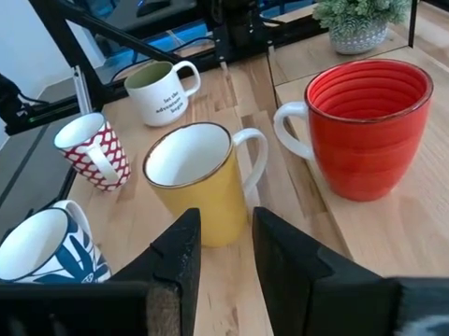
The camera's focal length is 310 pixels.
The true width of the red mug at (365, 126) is 82mm.
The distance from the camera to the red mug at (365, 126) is 211mm.
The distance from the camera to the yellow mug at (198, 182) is 267mm.
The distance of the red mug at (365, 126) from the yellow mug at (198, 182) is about 136mm.
